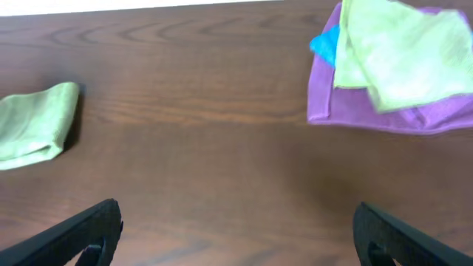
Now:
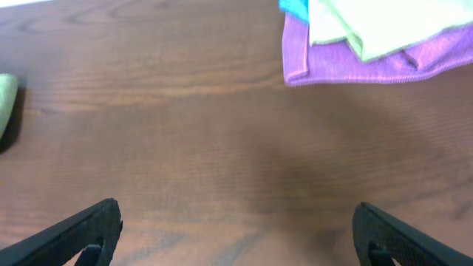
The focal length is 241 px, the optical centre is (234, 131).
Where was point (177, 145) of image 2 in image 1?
[211, 165]
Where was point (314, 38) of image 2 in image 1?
[337, 83]
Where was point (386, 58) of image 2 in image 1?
[401, 112]
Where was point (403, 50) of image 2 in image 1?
[416, 107]
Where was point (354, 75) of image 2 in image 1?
[369, 122]
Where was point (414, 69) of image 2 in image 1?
[422, 124]
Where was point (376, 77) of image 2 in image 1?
[388, 126]
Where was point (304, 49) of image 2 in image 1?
[328, 92]
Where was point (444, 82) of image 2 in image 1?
[449, 139]
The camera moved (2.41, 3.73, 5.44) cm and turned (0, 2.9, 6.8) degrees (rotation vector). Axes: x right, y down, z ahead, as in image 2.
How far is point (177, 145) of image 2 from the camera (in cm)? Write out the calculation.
In image 1: (211, 165)
Lens distortion: small
With the camera's turn undone = (211, 165) rotated by (0, -2.9, -6.8) degrees = (203, 168)
Disparity in x = 203 - 177 = 26 px
Pixels from centre = 203 - 234 = -31 px
Depth = (focal length * move right - pixels from centre * move ahead) / disparity = (241 * 2.41 - (-31) * 5.44) / 26 = (580.81 - (-168.64)) / 26 = 749.45 / 26 = 28.8 cm
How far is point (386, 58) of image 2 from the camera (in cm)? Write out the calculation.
In image 1: (401, 112)
Lens distortion: small
With the camera's turn undone = (401, 112) rotated by (0, -2.9, -6.8) degrees = (380, 94)
Disparity in y = 94 - 58 = 36 px
Pixels from centre = 94 - 131 = -37 px
Depth = (focal length * move down - pixels from centre * move ahead) / disparity = (241 * 3.73 - (-37) * 5.44) / 36 = (898.93 - (-201.28)) / 36 = 1100.21 / 36 = 30.6 cm
